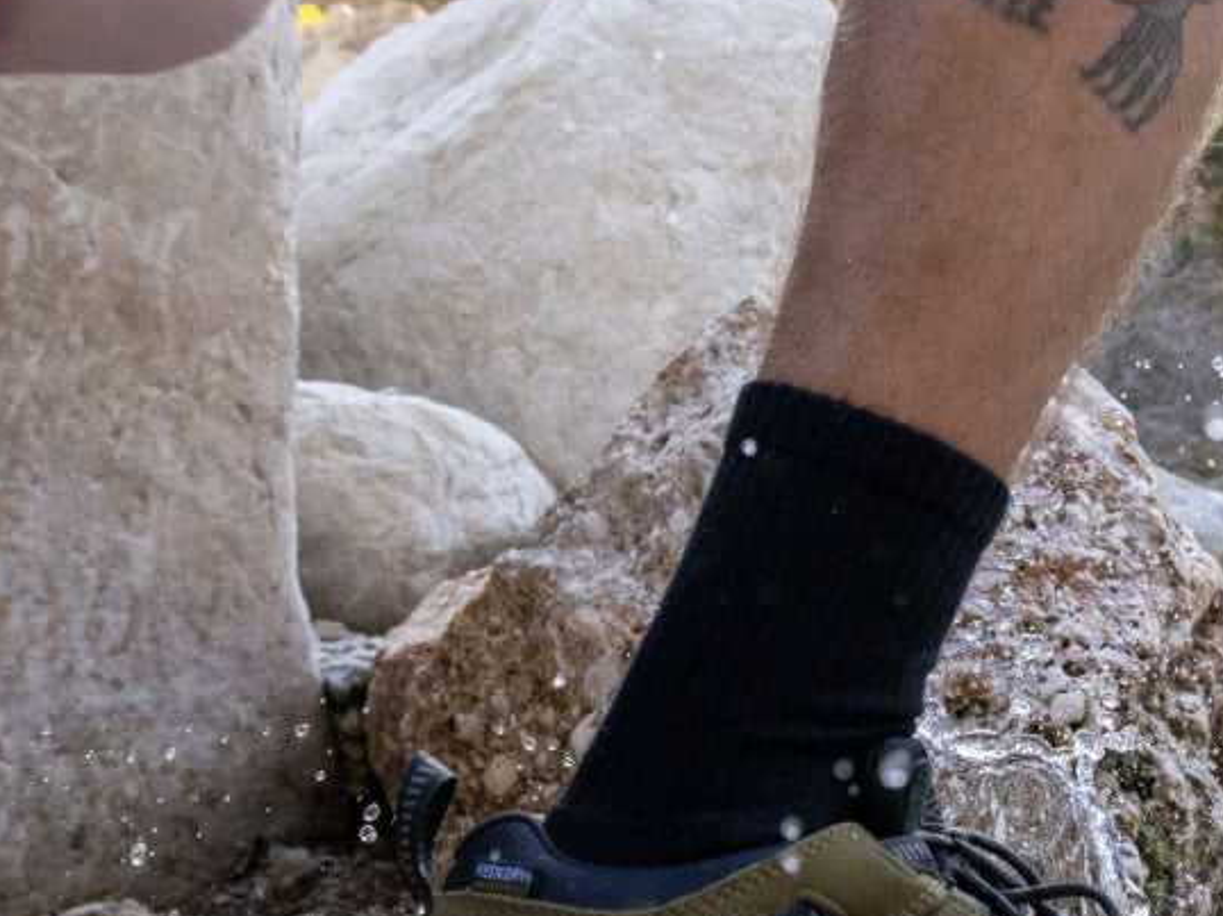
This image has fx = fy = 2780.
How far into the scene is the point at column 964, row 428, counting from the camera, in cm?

The point at column 964, row 428 sits about 74 cm away.

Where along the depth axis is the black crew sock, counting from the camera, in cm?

Around 74 cm.

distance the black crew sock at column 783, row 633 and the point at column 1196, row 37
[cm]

Close to 21 cm.

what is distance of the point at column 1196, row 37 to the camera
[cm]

Maybe 79 cm.

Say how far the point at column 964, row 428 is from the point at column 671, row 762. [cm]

About 12 cm, straight-line.

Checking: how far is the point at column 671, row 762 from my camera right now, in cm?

I'd say 76 cm.

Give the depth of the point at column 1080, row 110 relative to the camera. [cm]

That's 76 cm.

